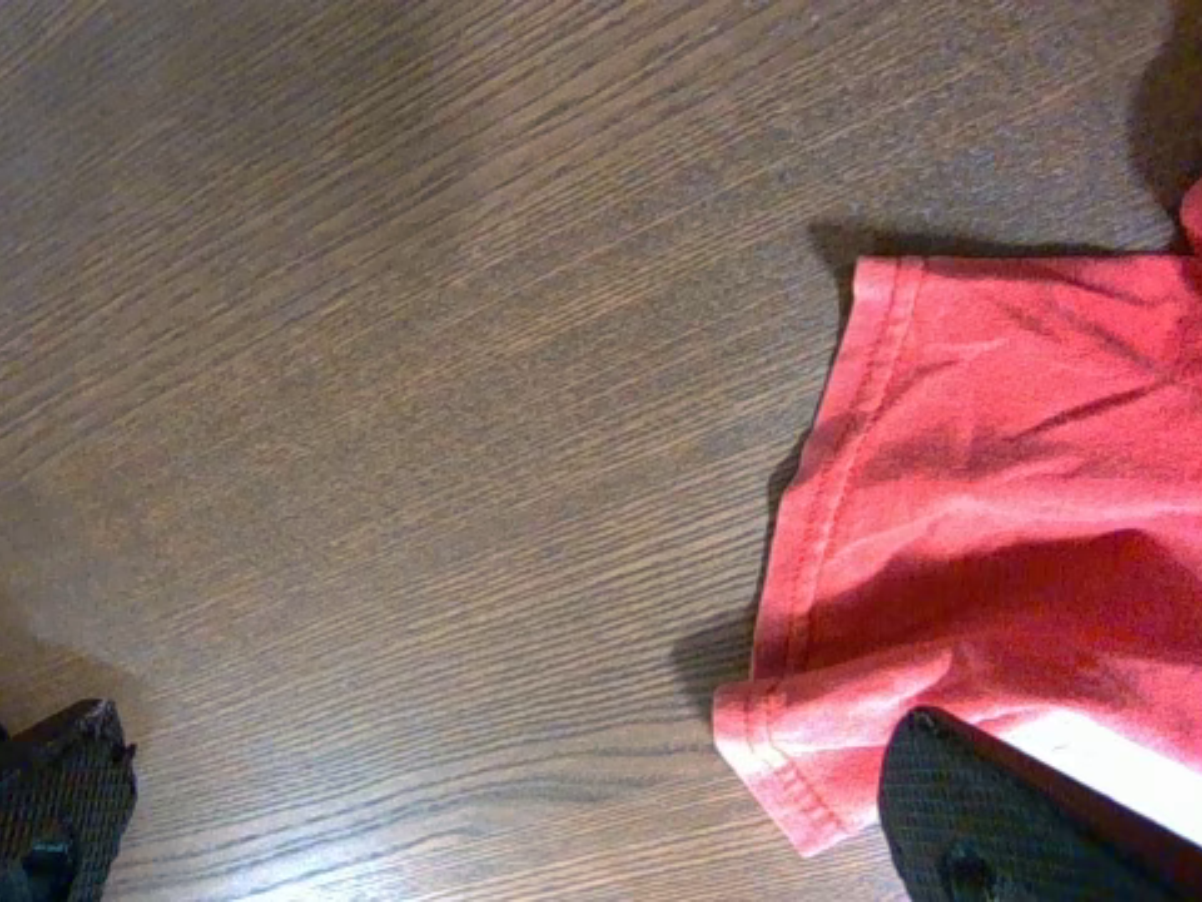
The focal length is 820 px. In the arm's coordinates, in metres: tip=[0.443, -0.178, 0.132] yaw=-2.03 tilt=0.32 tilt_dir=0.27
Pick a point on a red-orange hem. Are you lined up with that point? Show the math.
Red-orange hem: pixel (822, 489)
Where the gripper would land: (615, 480)
Error right in the picture ≈ 0.053 m
Error up in the picture ≈ 0.003 m
Picture right, in the arm's axes = (cos(yaw), sin(yaw)) = (cos(-2.03), sin(-2.03)) = (-0.443, -0.896)
Picture up, in the arm's axes = (-sin(yaw), cos(yaw)) = (0.896, -0.443)
Move = error right × picture right + error up × picture up = 0.053 × (-0.443, -0.896) + 0.003 × (0.896, -0.443) = (-0.021, -0.049) m
New position = tip + move = (0.443, -0.178) + (-0.021, -0.049) = (0.422, -0.227) m
Length of the move = √((-0.021)² + (-0.049)²) = 0.053 m
Lined up (within 0.02 m)? 0.053 ≥ 0.02, so no
